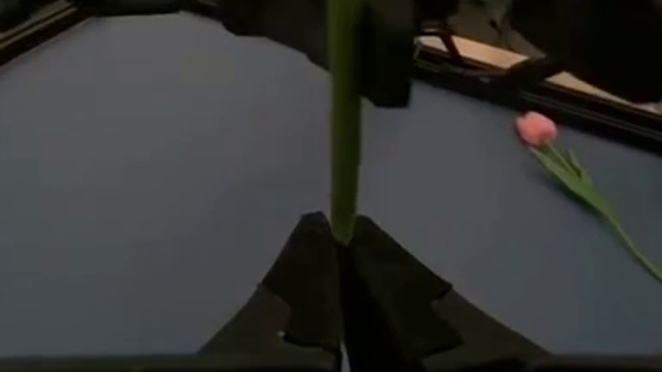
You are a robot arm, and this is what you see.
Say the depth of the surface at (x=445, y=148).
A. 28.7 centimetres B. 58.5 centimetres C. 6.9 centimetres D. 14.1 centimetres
B. 58.5 centimetres
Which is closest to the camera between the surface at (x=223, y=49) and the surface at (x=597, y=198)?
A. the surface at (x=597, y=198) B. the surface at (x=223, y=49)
A. the surface at (x=597, y=198)
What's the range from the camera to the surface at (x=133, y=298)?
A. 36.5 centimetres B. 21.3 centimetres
A. 36.5 centimetres
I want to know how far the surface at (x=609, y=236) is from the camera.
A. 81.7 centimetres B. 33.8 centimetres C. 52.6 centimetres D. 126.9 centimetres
C. 52.6 centimetres
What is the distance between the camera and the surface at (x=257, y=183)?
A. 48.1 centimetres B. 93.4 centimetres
A. 48.1 centimetres
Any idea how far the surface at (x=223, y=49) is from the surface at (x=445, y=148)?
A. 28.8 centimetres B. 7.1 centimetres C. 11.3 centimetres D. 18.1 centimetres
A. 28.8 centimetres
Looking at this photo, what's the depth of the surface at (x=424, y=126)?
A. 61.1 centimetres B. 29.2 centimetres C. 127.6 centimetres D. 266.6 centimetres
A. 61.1 centimetres
